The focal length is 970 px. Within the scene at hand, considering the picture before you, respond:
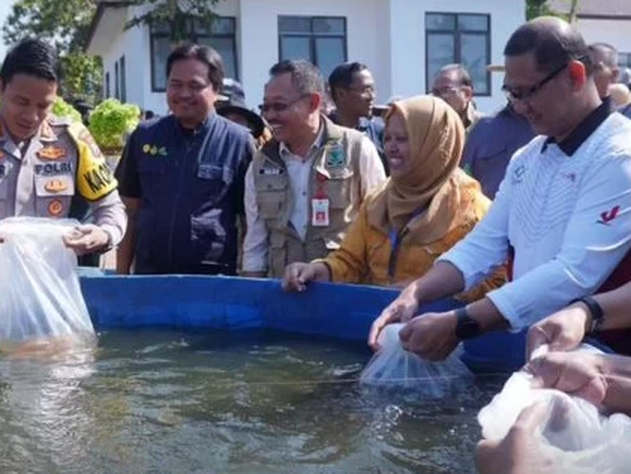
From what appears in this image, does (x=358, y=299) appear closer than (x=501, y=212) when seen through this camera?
No

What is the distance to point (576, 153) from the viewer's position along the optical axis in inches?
102

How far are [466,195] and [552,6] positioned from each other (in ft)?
90.7

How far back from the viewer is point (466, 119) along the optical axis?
248 inches

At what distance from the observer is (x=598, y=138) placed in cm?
257

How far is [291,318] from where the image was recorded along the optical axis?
3.73 metres

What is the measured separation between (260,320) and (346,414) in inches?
47.5

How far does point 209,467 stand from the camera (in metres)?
2.19

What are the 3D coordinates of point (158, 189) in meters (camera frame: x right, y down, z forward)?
(-0.67, -0.20, 4.15)

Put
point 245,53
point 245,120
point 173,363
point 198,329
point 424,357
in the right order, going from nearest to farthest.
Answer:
point 424,357
point 173,363
point 198,329
point 245,120
point 245,53

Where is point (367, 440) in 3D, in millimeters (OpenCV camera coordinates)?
(129, 499, 2398)

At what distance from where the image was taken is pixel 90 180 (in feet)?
12.3

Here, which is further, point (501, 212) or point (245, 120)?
point (245, 120)

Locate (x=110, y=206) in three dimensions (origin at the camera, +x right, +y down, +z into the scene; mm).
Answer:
(-797, -119, 3757)

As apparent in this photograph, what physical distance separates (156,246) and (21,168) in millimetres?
769

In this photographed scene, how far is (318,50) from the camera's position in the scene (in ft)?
62.7

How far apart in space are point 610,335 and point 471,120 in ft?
13.1

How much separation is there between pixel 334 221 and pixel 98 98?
3114 centimetres

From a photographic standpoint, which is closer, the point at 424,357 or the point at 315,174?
the point at 424,357

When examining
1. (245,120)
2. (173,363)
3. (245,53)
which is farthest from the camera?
(245,53)

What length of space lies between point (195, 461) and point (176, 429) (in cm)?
27

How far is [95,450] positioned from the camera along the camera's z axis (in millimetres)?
2315

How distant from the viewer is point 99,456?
2.27 m
